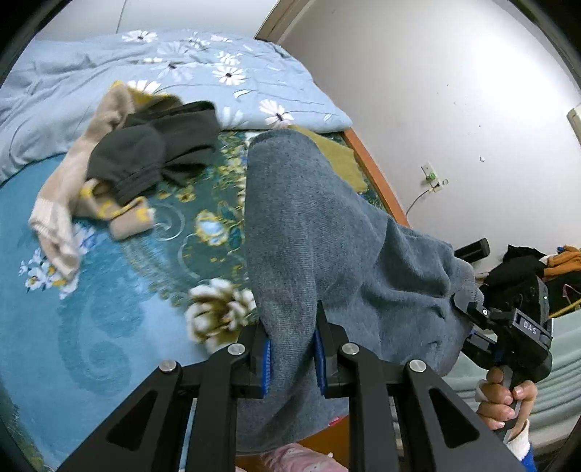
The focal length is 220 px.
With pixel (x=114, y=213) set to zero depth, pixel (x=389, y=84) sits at 1112 millimetres.
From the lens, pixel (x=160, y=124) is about 392 millimetres away.
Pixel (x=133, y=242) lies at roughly 373 millimetres from the camera.
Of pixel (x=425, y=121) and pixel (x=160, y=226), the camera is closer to pixel (x=160, y=226).
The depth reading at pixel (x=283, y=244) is 98 millimetres.
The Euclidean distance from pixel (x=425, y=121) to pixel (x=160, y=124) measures 1871 millimetres.
